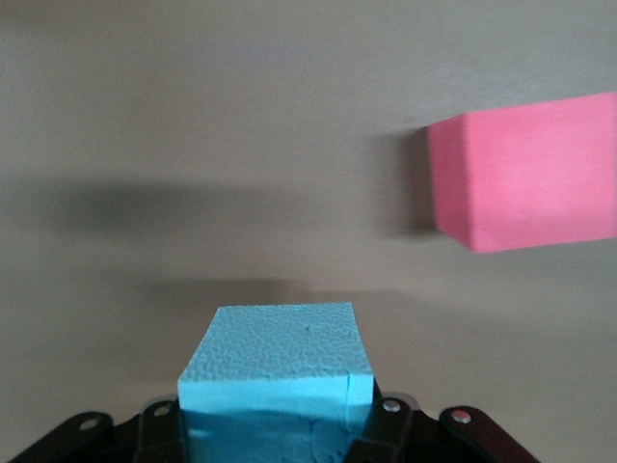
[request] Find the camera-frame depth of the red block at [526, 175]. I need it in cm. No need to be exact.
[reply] It's roughly 15 centimeters from the lens.
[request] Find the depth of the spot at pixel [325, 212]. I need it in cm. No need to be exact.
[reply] It's roughly 22 centimeters from the lens.
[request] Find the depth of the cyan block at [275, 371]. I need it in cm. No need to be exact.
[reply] It's roughly 12 centimeters from the lens.
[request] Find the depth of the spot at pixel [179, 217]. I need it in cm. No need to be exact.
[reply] It's roughly 22 centimeters from the lens.
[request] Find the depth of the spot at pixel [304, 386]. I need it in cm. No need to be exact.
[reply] It's roughly 11 centimeters from the lens.
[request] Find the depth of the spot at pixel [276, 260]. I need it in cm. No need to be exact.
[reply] It's roughly 22 centimeters from the lens.
